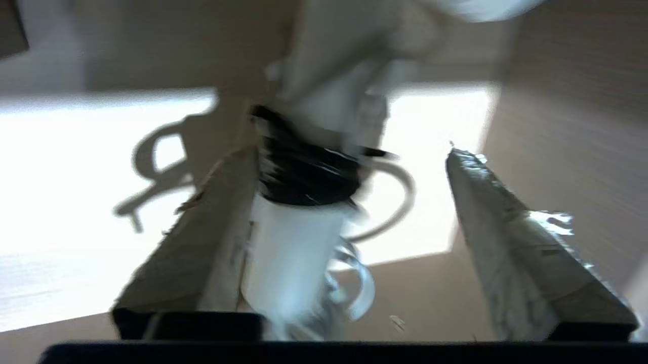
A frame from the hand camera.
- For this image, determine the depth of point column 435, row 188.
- 22.3 cm
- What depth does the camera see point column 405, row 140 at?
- 20.5 cm
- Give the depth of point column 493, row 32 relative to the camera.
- 18.7 cm
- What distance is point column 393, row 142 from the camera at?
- 20.4 cm
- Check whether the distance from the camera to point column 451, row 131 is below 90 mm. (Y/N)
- N
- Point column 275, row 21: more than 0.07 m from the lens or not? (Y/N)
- Y
